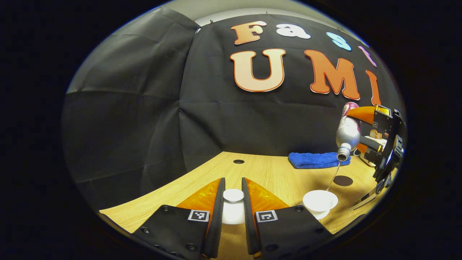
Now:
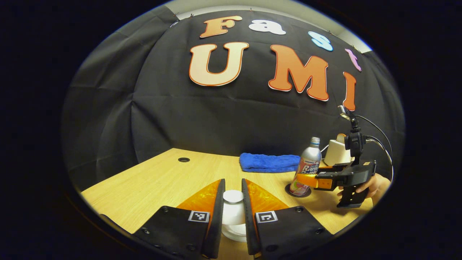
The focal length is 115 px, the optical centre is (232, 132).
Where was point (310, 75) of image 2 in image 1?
[342, 77]
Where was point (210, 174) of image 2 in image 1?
[268, 172]
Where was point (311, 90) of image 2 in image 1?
[345, 90]
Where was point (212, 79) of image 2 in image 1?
[259, 85]
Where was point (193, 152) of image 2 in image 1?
[244, 154]
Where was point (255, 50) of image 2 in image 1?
[291, 55]
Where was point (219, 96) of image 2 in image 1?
[268, 101]
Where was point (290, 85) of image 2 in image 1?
[328, 87]
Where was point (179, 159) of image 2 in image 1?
[234, 161]
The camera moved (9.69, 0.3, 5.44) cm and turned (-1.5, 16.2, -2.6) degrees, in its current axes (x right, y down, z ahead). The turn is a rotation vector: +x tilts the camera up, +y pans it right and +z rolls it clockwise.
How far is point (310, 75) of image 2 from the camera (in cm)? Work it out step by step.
Same point in image 1: (342, 77)
Lens distortion: too large to triangulate
Depth by eye ~ 44.1 cm
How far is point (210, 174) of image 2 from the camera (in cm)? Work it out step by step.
Same point in image 1: (268, 172)
Lens distortion: too large to triangulate
Depth by eye ~ 40.6 cm
